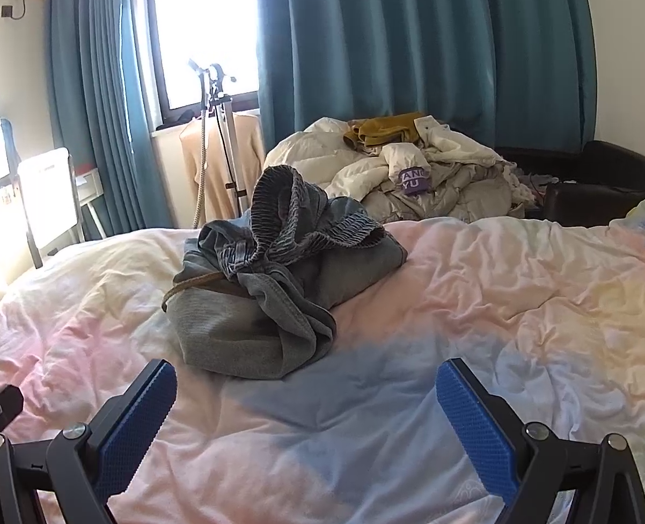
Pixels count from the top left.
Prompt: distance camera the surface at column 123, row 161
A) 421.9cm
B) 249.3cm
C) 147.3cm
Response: C

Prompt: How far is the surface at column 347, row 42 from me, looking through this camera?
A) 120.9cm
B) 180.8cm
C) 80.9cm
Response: A

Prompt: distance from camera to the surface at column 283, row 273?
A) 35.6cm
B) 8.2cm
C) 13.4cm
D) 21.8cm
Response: A

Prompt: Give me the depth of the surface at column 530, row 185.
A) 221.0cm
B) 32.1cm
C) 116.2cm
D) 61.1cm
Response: C

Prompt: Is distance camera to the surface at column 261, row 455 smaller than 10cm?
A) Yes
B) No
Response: B

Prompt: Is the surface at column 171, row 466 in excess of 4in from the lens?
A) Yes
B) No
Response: A

